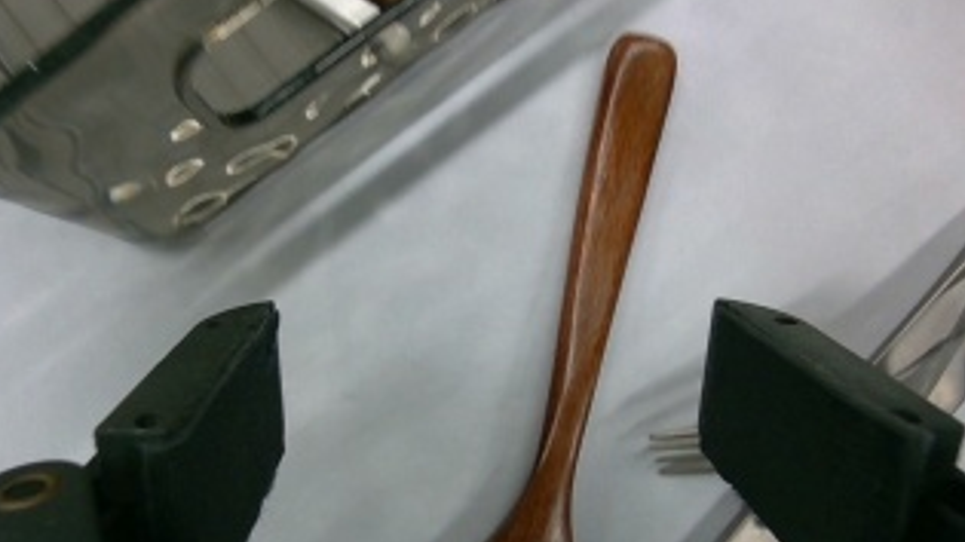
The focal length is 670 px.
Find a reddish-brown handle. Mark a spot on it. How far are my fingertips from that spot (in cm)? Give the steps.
Where the fingertips would meet: pixel (498, 341), depth ≈ 11.4 cm
Reddish-brown handle: pixel (629, 114), depth ≈ 15.2 cm
Forward = object depth - fingertip depth = 15.2 - 11.4 = 3.8 cm
Right of the fingertips ≈ 3.3 cm
Down from the fingertips ≈ -4.9 cm
Distance = √(forward² + right² + down²) = √(3.8² + 3.3² + (-4.9)²) = 7.0 cm
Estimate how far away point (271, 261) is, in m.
0.15
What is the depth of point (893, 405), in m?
0.07
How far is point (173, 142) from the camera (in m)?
0.11
